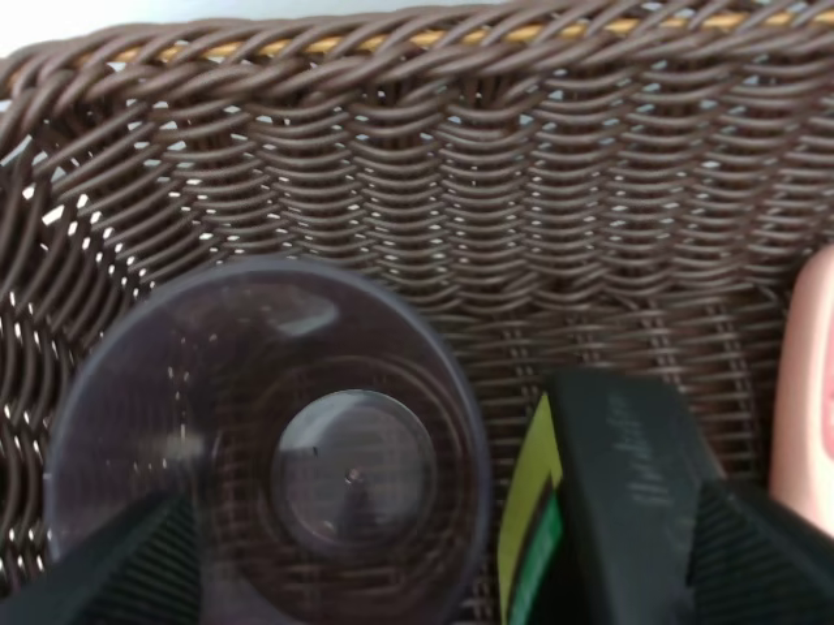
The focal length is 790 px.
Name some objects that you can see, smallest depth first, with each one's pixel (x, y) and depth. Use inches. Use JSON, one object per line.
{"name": "pink plastic container", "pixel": [803, 447], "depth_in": 7.8}
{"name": "brown wicker basket", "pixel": [628, 185], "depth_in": 7.9}

